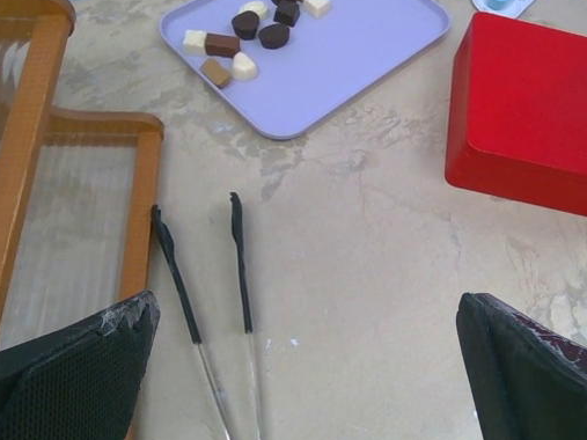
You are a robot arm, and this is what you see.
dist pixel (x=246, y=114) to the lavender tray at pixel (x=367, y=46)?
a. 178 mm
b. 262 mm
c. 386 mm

a. 178 mm

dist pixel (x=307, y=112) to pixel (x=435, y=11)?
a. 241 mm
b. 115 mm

a. 241 mm

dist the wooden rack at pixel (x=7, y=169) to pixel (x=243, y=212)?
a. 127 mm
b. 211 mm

b. 211 mm

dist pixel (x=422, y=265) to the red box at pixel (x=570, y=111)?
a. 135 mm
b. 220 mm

b. 220 mm

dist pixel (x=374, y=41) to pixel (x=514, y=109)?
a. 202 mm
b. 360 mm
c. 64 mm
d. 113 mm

a. 202 mm

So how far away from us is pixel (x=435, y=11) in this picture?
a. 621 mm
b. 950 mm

a. 621 mm

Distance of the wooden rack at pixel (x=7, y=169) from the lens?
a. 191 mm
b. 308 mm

b. 308 mm

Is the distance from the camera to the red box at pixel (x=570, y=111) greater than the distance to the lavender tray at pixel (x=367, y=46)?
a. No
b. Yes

a. No

